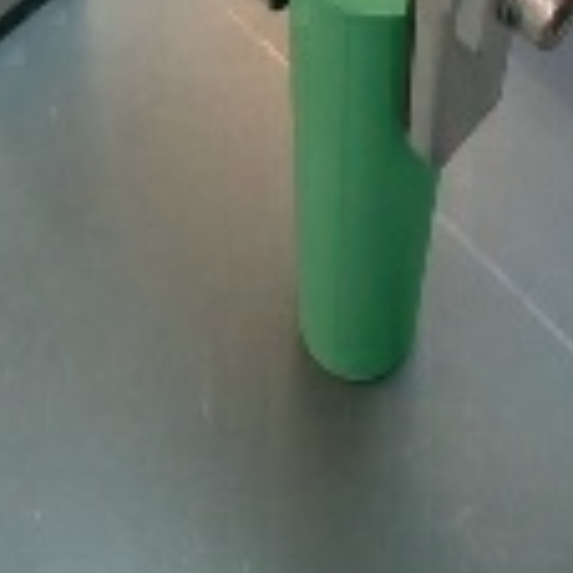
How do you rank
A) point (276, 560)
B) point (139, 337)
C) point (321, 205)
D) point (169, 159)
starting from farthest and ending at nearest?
point (169, 159), point (139, 337), point (276, 560), point (321, 205)

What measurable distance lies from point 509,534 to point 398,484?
2.8 centimetres

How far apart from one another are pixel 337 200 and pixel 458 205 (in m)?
0.073

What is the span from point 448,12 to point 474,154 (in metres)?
0.121

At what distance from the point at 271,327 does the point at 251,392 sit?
0.59 inches

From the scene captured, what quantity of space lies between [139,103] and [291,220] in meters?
0.057

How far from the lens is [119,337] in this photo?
0.215m

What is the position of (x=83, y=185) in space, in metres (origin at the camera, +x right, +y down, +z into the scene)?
(-0.059, -0.022, 0.233)

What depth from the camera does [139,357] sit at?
21.2 centimetres

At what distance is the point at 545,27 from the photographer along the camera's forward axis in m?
0.109

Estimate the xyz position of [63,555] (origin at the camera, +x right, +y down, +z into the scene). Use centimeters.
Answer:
(-5.2, 4.7, 19.4)

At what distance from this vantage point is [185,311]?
0.217 metres

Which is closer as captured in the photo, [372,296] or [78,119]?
[372,296]

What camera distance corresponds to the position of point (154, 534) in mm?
196

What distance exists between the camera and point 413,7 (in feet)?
0.418

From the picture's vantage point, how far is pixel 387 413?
0.672 feet

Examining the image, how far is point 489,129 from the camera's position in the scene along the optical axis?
0.238 meters

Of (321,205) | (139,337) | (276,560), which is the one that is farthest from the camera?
(139,337)

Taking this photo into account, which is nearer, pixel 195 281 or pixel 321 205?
pixel 321 205

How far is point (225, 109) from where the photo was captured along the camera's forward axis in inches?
9.53

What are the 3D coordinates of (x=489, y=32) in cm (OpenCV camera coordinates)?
(3.1, -2.9, 11.8)

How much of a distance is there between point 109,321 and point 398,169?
0.094 m
